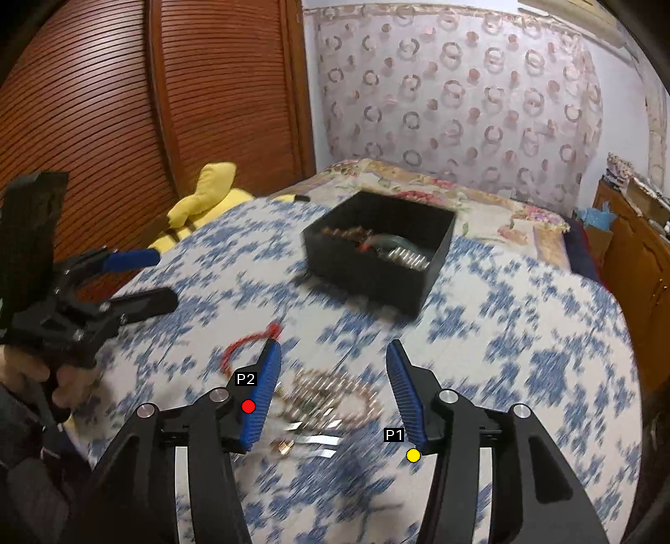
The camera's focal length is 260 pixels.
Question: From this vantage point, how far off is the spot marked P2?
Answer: ~6.9 cm.

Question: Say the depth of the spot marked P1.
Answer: ~13.8 cm.

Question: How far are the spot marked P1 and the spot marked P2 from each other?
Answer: ~13.1 cm.

